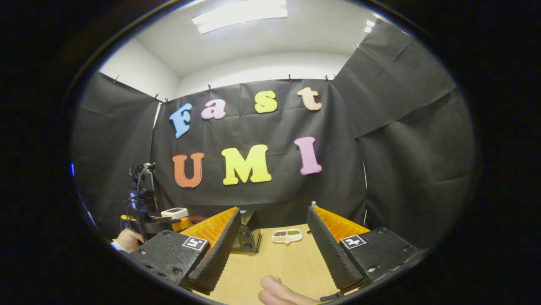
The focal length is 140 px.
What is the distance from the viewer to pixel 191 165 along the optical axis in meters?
0.91

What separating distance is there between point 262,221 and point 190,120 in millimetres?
1075

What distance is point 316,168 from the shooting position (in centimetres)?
88.3

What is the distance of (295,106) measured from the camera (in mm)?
1001

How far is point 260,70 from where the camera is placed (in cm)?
138.1

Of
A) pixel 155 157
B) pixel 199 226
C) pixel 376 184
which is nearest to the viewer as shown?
pixel 199 226

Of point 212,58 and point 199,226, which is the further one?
point 212,58

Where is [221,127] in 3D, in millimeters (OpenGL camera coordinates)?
(-385, 241, -978)

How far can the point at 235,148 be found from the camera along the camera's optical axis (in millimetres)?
939

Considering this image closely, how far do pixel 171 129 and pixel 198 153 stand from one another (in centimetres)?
41.0

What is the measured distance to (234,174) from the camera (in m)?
0.90

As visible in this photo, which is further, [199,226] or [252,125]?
[252,125]

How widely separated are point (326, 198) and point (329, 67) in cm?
189.3

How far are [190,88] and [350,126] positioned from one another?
75.17 inches

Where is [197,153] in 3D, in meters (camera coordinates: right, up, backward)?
(-0.565, 0.009, -0.930)

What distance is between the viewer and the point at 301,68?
138.5cm

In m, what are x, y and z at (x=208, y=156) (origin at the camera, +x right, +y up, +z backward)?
(-0.464, -0.009, -0.925)

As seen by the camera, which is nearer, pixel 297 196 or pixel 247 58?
pixel 297 196

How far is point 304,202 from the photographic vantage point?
2.755 ft

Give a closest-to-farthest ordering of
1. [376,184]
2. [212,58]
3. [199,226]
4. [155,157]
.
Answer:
[199,226] < [376,184] < [155,157] < [212,58]

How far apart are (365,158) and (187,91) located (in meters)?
2.11

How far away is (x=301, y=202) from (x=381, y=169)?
1.929 ft

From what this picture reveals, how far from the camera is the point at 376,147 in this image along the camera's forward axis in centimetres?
69.2
